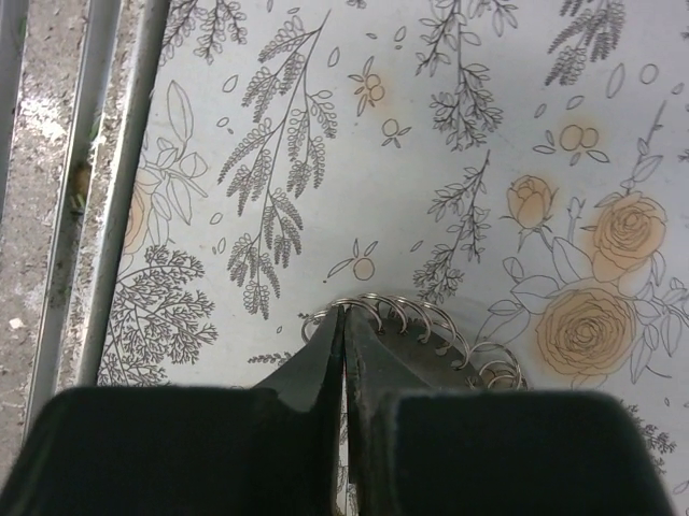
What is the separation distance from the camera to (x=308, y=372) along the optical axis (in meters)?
0.087

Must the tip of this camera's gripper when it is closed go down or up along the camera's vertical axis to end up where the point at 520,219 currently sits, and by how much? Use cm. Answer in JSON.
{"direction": "up", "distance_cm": 3.4}

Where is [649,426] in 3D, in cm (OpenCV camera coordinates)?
(12.5, 6.8, 17.2)

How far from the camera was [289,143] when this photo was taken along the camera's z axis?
15.0cm

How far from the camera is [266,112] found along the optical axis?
148 millimetres

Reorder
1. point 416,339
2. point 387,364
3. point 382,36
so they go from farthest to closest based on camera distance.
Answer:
1. point 416,339
2. point 382,36
3. point 387,364

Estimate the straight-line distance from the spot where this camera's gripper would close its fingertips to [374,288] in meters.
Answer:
0.018

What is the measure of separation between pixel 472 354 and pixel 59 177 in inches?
6.68

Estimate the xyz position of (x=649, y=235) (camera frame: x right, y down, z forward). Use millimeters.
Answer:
(112, -10, 155)

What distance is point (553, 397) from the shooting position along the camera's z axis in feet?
0.112

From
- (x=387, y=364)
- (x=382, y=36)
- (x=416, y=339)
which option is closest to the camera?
(x=387, y=364)

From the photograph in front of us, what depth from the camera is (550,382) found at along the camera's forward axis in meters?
0.169

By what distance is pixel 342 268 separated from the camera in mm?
160

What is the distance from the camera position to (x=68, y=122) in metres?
0.149

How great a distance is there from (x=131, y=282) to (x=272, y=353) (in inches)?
2.40

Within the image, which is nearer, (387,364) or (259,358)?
(387,364)

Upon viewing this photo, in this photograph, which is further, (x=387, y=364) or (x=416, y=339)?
(x=416, y=339)

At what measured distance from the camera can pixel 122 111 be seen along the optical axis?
14.8 centimetres

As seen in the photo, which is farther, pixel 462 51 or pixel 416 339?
pixel 416 339

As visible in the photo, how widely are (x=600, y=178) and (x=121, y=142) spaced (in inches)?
6.83

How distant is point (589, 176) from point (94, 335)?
199 millimetres

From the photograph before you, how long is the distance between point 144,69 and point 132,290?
0.267 feet

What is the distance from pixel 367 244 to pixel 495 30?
0.279 ft

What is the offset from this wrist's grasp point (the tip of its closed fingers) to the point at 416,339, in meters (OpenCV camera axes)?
(0.027, 0.011, 0.015)

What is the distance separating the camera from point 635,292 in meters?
0.160

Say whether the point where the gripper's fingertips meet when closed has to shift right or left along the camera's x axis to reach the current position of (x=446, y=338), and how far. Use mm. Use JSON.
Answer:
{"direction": "right", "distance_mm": 39}

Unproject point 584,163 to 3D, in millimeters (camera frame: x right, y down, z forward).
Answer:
(85, -36, 150)
